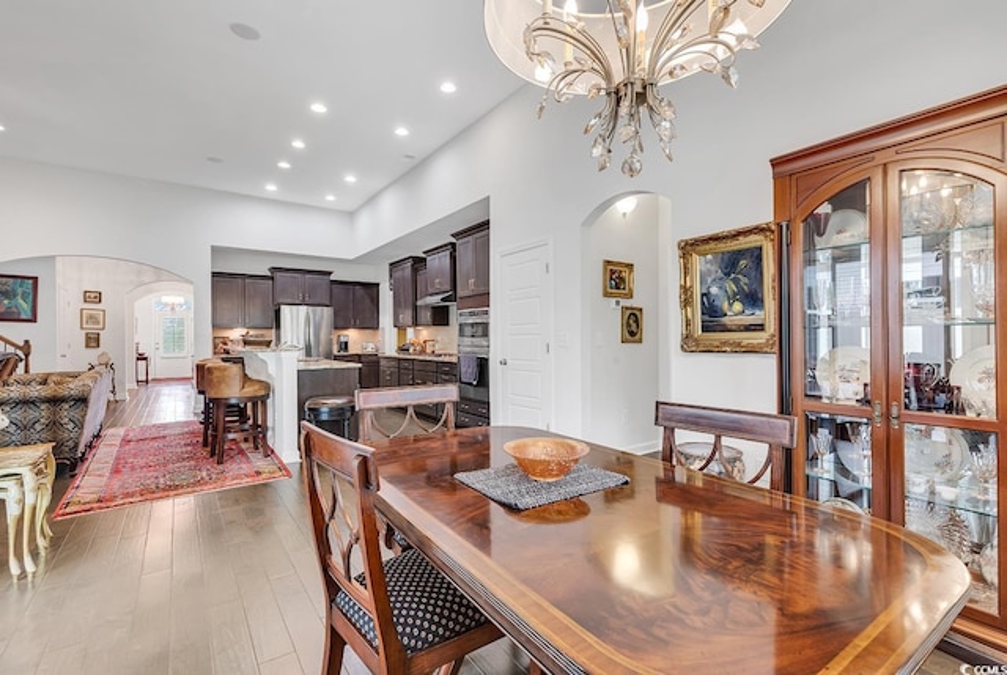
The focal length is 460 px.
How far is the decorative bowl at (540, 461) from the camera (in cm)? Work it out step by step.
Edge pixels: (503, 449), (588, 449)
Actual size ≈ 27.1 cm
Apparent size = 588 - 503 = 85 px
Depth = focal length * actual size / apparent size = 460 * 27.1 / 85 = 146.7 cm
